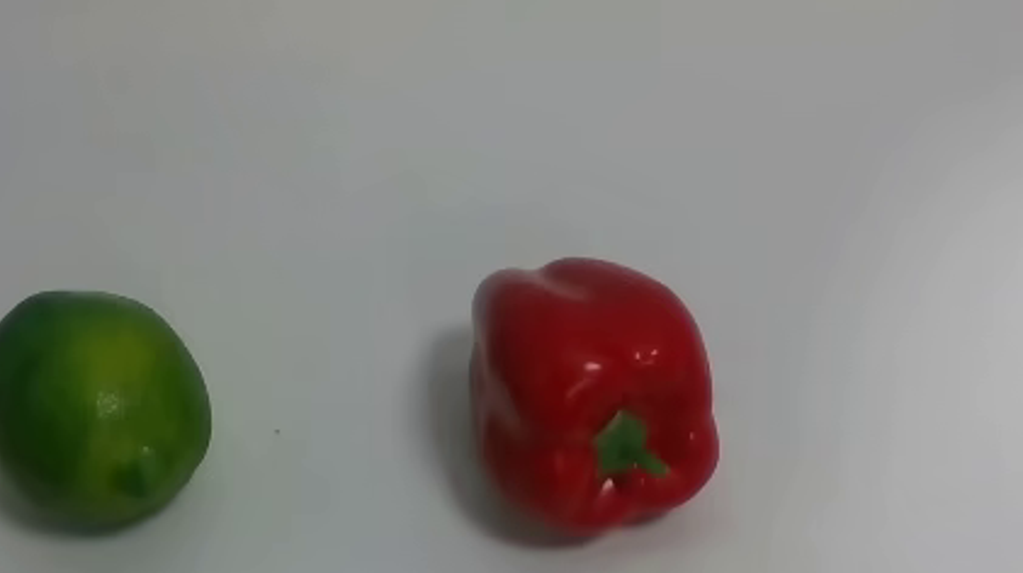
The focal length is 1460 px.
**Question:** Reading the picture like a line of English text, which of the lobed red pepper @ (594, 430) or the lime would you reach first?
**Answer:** the lime

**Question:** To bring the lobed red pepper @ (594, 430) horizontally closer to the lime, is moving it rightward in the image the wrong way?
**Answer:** yes

